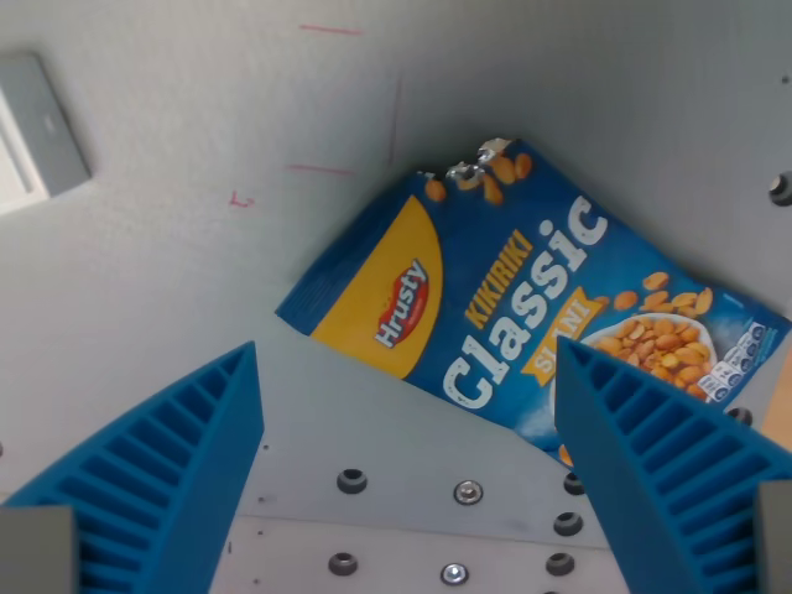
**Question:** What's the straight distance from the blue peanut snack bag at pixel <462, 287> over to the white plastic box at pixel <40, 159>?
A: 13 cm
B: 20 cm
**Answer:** B

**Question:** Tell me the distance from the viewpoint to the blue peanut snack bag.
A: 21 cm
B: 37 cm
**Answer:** B

